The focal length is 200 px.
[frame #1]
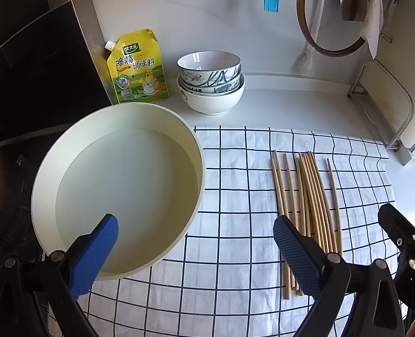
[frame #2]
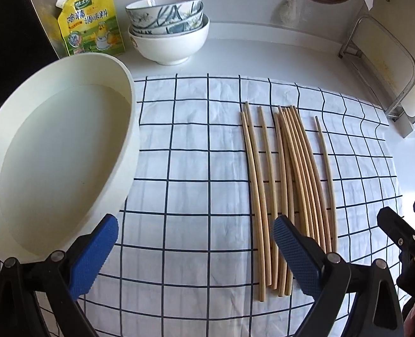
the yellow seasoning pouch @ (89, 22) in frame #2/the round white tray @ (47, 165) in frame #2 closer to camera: The round white tray
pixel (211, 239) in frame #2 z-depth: 19.6 centimeters
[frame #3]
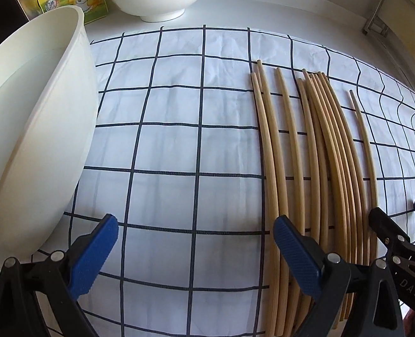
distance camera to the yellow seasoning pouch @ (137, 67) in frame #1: 37.3 centimeters
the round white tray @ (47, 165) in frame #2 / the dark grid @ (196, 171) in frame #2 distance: 19.9 centimeters
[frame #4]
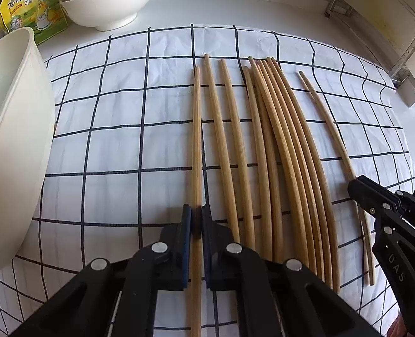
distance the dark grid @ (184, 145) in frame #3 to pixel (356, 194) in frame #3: 14.9 centimeters
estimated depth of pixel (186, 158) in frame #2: 23.1 centimeters
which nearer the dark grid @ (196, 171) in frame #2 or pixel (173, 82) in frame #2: The dark grid @ (196, 171) in frame #2
